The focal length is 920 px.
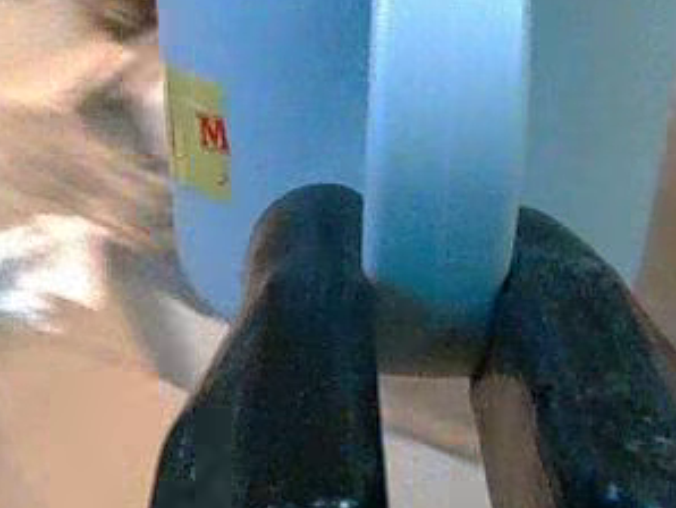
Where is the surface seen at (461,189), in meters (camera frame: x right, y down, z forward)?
(0.010, -0.005, 0.075)

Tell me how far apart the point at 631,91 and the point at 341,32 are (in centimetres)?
4.2

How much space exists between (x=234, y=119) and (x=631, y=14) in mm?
52

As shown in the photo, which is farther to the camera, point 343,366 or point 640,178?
point 640,178

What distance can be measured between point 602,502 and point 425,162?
2.9 cm

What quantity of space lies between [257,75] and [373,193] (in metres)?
0.040

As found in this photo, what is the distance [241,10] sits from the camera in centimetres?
11.0

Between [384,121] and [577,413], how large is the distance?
0.027m

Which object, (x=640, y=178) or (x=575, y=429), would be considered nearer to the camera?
(x=575, y=429)

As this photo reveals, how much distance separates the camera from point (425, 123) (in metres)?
0.074

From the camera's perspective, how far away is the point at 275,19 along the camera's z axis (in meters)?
0.106

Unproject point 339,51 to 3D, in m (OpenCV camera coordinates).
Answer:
(0.000, -0.022, 0.100)

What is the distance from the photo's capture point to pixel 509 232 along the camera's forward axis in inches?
3.04

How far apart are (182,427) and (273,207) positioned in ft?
0.147

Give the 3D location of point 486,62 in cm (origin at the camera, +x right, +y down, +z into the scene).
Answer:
(1.2, -1.6, 7.4)

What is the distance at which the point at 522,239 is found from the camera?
0.278 ft

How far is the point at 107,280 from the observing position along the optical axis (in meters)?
0.559

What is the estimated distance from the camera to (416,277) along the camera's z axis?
0.079m

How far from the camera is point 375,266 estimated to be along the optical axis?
0.264ft

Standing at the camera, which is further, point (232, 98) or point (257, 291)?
point (232, 98)

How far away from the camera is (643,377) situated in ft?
0.223
